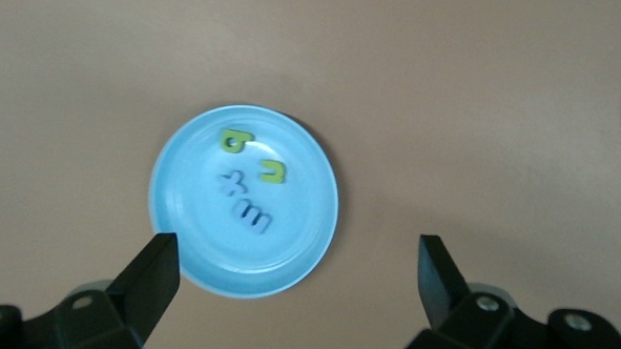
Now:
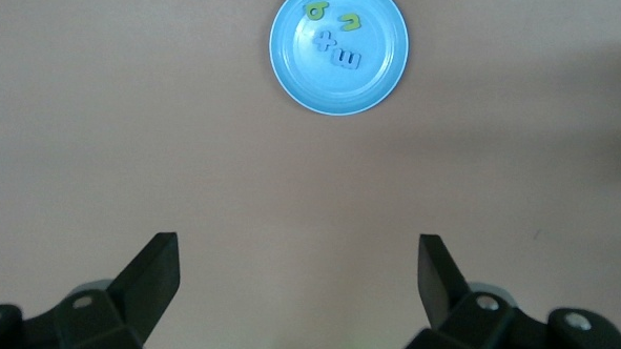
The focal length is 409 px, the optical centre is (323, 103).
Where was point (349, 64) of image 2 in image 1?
[252, 226]
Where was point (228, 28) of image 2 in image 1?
[122, 121]
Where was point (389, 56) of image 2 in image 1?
[307, 234]
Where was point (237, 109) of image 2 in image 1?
[97, 225]
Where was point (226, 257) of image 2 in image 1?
out of view
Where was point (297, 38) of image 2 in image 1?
[199, 166]
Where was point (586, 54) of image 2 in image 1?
hidden
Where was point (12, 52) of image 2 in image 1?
out of view
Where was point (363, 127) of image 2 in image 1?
[244, 313]
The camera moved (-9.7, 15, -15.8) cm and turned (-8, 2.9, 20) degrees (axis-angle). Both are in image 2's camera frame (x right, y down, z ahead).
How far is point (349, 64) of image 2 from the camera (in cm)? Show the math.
Match in image 1: (252, 226)
Lens distortion: small
Without the rotation = (252, 226) rotated by (8, -2.9, -20) degrees = (269, 187)
Parallax in y = 187 - 64 = 123 px
Pixels from centre = 187 - 103 = 84 px
Depth = (focal length * move down - pixels from centre * move ahead) / parallax = (409 * 15 - 84 * (-15.8)) / 123 = (6135 - (-1327.2)) / 123 = 7462.2 / 123 = 60.7 cm
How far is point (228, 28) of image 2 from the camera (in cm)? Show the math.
Match in image 1: (122, 121)
Lens distortion: small
Without the rotation = (122, 121) rotated by (8, -2.9, -20) degrees = (107, 137)
Parallax in x = 107 - 228 = -121 px
Pixels from centre = 107 - 323 = -216 px
Depth = (focal length * move right - pixels from centre * move ahead) / parallax = (409 * (-9.7) - (-216) * (-15.8)) / (-121) = (-3967.3 - 3412.8) / (-121) = -7380.1 / (-121) = 61.0 cm
